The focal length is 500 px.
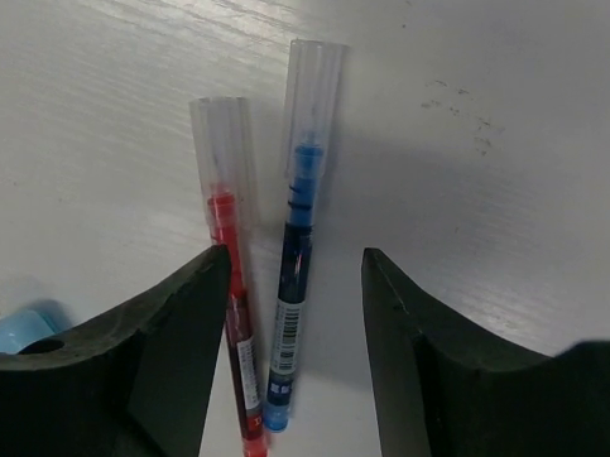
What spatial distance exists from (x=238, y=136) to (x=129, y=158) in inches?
1.44

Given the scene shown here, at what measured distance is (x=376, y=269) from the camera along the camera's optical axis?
0.396ft

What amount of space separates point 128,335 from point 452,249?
0.11 m

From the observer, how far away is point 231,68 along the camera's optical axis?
5.71 inches

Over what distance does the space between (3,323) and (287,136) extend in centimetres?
11.8

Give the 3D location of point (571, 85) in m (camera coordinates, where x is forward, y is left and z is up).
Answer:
(0.140, -0.078, 0.042)

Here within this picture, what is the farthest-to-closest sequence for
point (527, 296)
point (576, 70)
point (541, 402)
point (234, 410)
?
1. point (234, 410)
2. point (527, 296)
3. point (576, 70)
4. point (541, 402)

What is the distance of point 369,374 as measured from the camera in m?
0.18

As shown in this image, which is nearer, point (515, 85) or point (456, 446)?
point (456, 446)

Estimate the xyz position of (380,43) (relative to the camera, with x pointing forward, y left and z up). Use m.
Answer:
(0.139, -0.022, 0.053)

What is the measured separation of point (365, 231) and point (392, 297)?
0.06 metres

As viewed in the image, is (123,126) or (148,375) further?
(123,126)

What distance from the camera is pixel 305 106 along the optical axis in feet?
0.48

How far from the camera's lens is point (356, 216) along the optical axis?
0.528 ft

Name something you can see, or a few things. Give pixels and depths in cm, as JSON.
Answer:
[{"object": "red pen", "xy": [239, 320], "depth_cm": 17.3}, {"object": "blue pen", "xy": [299, 239], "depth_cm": 15.8}]

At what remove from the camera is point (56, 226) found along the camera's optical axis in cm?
17.0

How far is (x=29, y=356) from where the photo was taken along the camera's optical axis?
0.07m

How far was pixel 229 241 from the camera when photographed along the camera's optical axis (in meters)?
0.16
